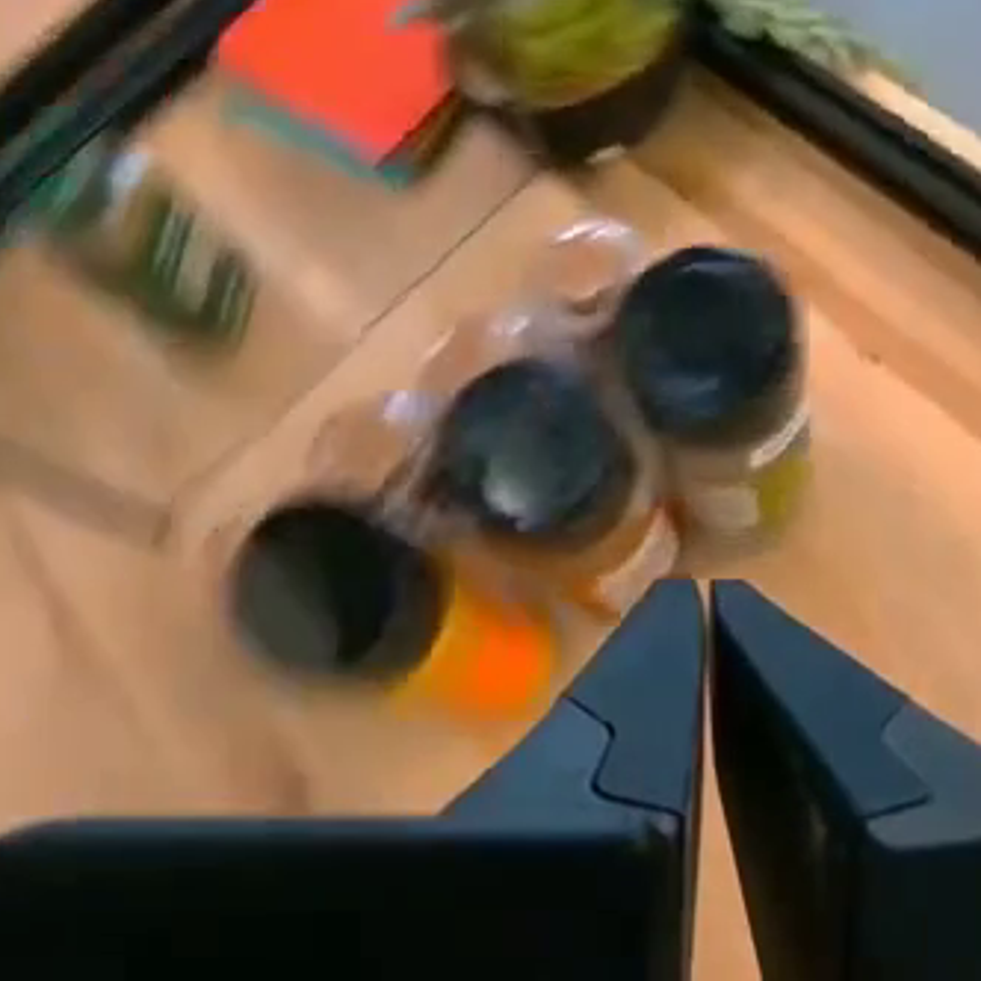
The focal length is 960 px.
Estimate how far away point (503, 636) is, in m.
0.257
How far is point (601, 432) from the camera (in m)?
0.211
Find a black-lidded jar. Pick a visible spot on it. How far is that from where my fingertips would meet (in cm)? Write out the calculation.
Where the fingertips would meet: at (709, 615), depth ~ 10.9 cm
Black-lidded jar: at (704, 335), depth ~ 21.5 cm
Ahead = object depth - fingertip depth = 21.5 - 10.9 = 10.6 cm
Right of the fingertips ~ 0.9 cm
Down from the fingertips ~ -4.5 cm
Distance = sqrt(ahead**2 + right**2 + down**2) = sqrt(10.6**2 + 0.9**2 + (-4.5)**2) = 11.6 cm
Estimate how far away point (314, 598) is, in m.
0.207
